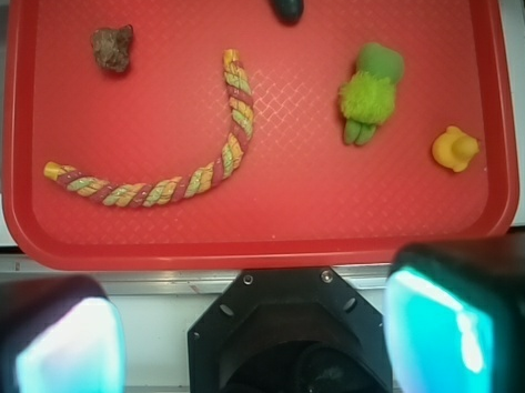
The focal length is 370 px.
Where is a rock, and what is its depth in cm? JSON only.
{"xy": [112, 48], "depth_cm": 27.7}
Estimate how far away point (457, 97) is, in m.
0.302
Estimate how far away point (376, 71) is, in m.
0.270
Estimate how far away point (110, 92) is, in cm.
29.5
